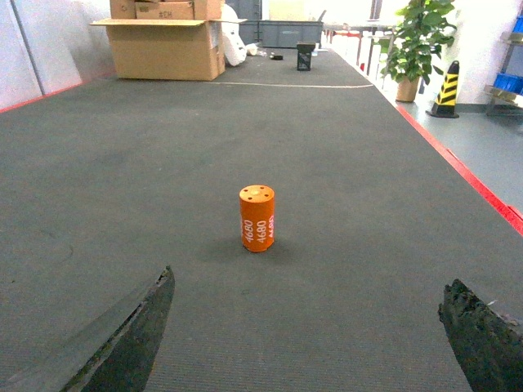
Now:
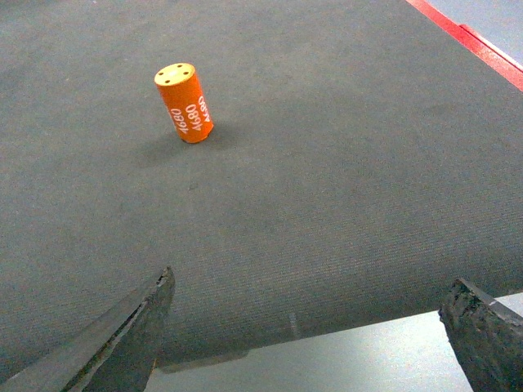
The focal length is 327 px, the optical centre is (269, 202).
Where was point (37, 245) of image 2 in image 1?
[96, 306]
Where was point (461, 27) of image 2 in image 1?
[509, 208]
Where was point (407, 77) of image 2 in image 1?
[456, 242]
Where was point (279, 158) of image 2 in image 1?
[328, 286]
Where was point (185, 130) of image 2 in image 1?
[250, 239]
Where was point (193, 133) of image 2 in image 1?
[255, 243]
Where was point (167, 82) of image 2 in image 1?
[250, 198]
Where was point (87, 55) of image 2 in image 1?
[181, 154]
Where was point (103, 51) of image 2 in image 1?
[194, 153]
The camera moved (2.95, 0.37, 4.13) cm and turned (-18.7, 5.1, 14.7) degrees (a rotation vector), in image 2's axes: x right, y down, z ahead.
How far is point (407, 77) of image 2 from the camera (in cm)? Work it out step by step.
Match in image 1: (456, 242)
Lens distortion: small
Corrected for the turn = (456, 242) rotated by (18.7, -5.1, -14.7) degrees = (415, 91)
Parallax in y = 91 - 77 = 14 px
Pixels from centre = 91 - 202 = -111 px
Depth = (focal length × move down - pixels from centre × move ahead) / parallax = (327 × 0.37 - (-111) × 4.13) / 14 = (120.99 - (-458.43)) / 14 = 579.42 / 14 = 41.4 cm
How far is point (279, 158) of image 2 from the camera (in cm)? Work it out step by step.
Match in image 1: (328, 286)
Lens distortion: small
Corrected for the turn = (328, 286) rotated by (18.7, -5.1, -14.7) degrees = (303, 165)
Parallax in x = 303 - 279 = 24 px
Pixels from centre = 303 - 269 = 34 px
Depth = (focal length × move right - pixels from centre × move ahead) / parallax = (327 × 2.95 - 34 × 4.13) / 24 = (964.65 - 140.42) / 24 = 824.23 / 24 = 34.3 cm
